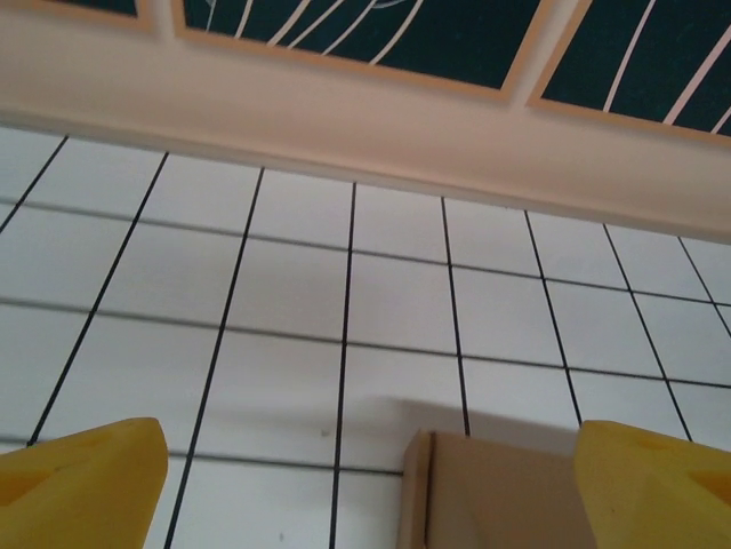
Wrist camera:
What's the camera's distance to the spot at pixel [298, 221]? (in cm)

44.7

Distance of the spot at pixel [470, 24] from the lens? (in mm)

404

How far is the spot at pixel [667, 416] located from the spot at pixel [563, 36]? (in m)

0.351

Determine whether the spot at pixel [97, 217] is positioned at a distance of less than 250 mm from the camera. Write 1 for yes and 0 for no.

0

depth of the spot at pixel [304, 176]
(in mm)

487

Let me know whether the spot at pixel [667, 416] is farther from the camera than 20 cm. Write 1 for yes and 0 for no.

1

